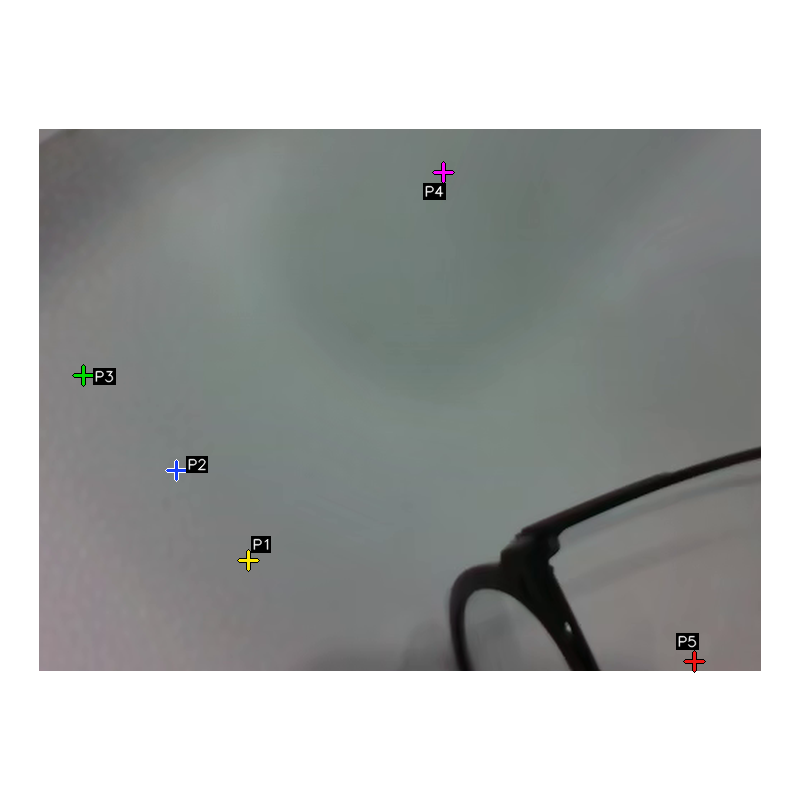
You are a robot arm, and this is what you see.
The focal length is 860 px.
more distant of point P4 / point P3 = point P4
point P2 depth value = 203 millimetres
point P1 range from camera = 203 millimetres
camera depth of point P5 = 227 millimetres
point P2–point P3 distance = 31 millimetres
